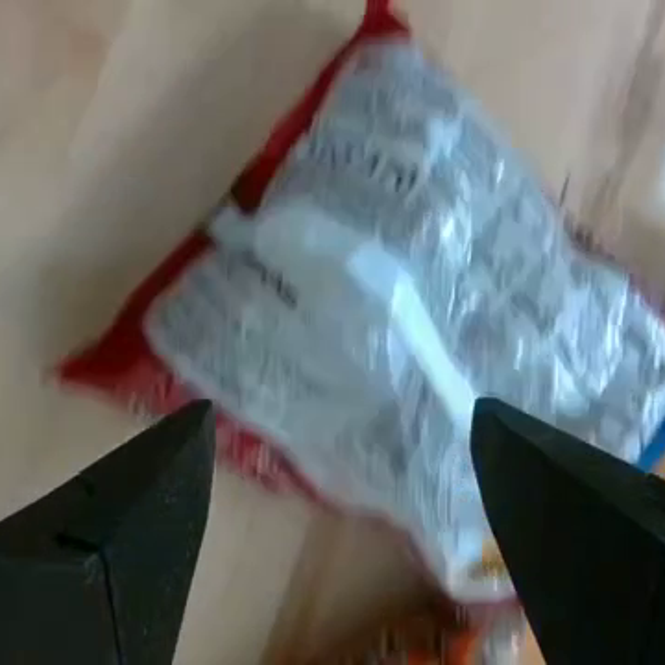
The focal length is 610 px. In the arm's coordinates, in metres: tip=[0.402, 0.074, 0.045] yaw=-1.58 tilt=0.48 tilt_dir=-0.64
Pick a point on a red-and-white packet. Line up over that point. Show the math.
Red-and-white packet: at (414, 351)
Going straight down, the gripper lands at: (346, 427)
Error right in the picture ≈ 0.015 m
Error up in the picture ≈ 0.014 m
Picture right, in the arm's axes = (cos(yaw), sin(yaw)) = (cos(-1.58), sin(-1.58)) = (-0.009, -1.000)
Picture up, in the arm's axes = (-sin(yaw), cos(yaw)) = (1.000, -0.009)
Move = error right * picture right + error up * picture up = 0.015 * (-0.009, -1.000) + 0.014 * (1.000, -0.009) = (0.014, -0.015) m
New position = tip + move = (0.402, 0.074) + (0.014, -0.015) = (0.416, 0.059) m
Distance to move = sqrt(0.014^2 + (-0.015)^2) = 0.021 m
Lined up already (within 0.02 m)? 0.021 >= 0.02, so no
